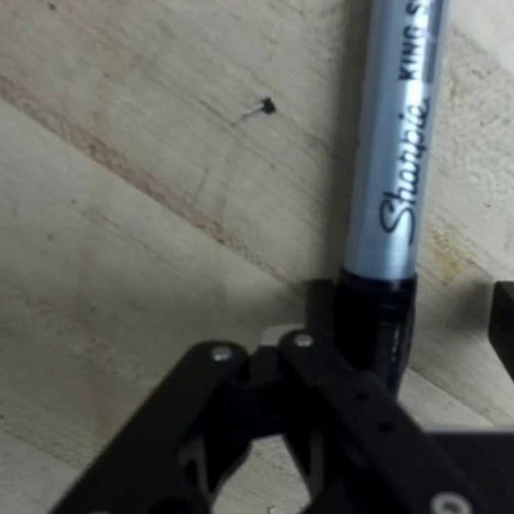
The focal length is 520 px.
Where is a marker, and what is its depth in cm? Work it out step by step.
Pixel: (376, 283)
Opposite edges: (353, 188), (423, 196)
Apparent size = √((423 − 353)² + (196 − 188)²) = 70 px
True size ≈ 1.9 cm
Depth = focal length × true size ÷ apparent size = 520 × 1.9 ÷ 70 = 14.1 cm
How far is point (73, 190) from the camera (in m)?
0.15
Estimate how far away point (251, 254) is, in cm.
16.3
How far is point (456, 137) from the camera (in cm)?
15.9
